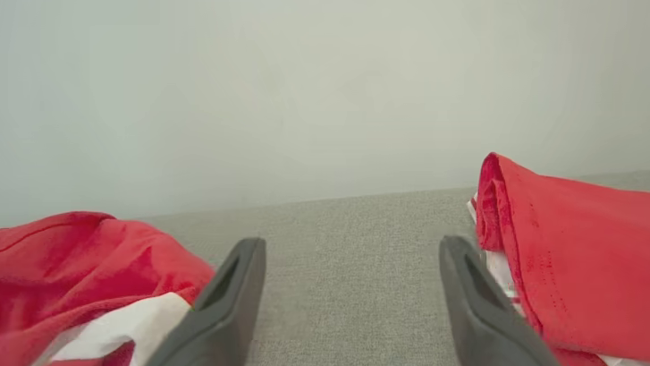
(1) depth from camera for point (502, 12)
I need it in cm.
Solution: 43.7
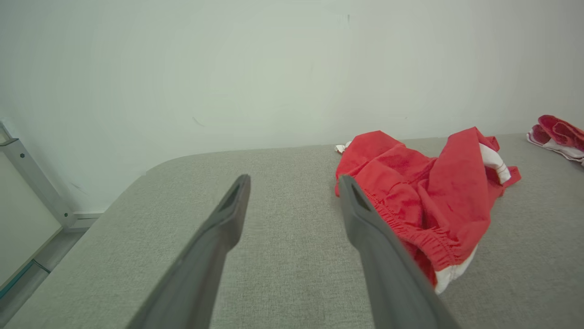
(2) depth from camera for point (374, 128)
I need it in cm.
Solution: 61.1
